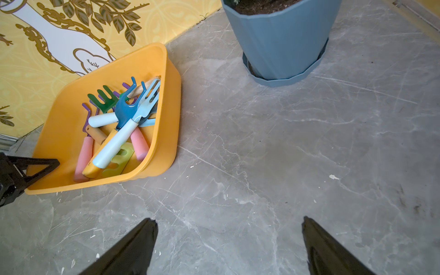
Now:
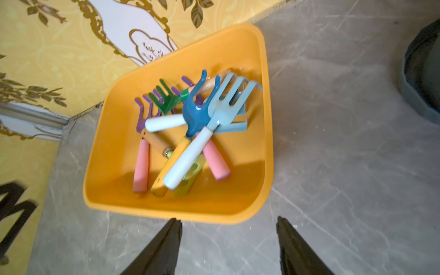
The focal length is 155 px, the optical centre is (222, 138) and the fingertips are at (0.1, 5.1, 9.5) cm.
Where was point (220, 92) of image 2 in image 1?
[147, 93]
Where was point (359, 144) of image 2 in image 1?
[228, 105]
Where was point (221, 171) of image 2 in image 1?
[142, 152]
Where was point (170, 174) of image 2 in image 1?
[98, 156]
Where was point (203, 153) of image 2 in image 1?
[131, 141]
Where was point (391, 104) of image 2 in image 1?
[243, 78]
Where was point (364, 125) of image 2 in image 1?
[230, 93]
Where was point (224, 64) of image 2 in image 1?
[154, 72]
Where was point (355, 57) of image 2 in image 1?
[228, 54]
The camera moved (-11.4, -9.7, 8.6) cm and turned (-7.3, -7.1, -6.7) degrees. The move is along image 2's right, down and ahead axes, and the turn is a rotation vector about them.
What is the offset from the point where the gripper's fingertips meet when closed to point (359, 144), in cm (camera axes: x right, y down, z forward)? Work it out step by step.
Match in image 1: (228, 105)
Lens distortion: small
Without the rotation = (228, 105) rotated by (7.3, 7.1, 6.7) degrees = (253, 85)
Shift in x = 253 - 359 = -106 px
Pixels from centre = 253 - 222 = 31 px
Depth = (focal length * move right - pixels from centre * move ahead) / shift = (155 * (-11.4) - 31 * 8.6) / (-106) = (-1767 - 266.6) / (-106) = -2033.6 / (-106) = 19.2 cm
Right of the camera = (x - centre x) * depth / focal length = (359 - 222) * 19.2 / 155 = 17.0 cm
Down from the camera = (y - centre y) * depth / focal length = (144 - 138) * 19.2 / 155 = 0.7 cm
From the fingertips = (right, down, depth) - fingertips = (17.0, 0.7, 19.2) - (0.1, 5.1, 9.5) = (16.9, -4.4, 9.7) cm
If I closed now, would that point be between the fingertips? no
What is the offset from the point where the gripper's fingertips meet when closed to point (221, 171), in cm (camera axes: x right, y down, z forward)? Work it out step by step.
Match in image 1: (142, 152)
Lens distortion: small
Without the rotation = (142, 152) rotated by (7.3, 7.1, 6.7) degrees = (165, 124)
Shift in x = 165 - 221 = -56 px
Pixels from centre = 165 - 222 = -57 px
Depth = (focal length * move right - pixels from centre * move ahead) / shift = (155 * (-11.4) - (-57) * 8.6) / (-56) = (-1767 - (-490.2)) / (-56) = -1276.8 / (-56) = 22.8 cm
Right of the camera ~ -0.3 cm
Down from the camera ~ 4.7 cm
From the fingertips = (right, down, depth) - fingertips = (-0.3, 4.7, 22.8) - (0.1, 5.1, 9.5) = (-0.4, -0.4, 13.3) cm
If I closed now, would that point be between the fingertips? no
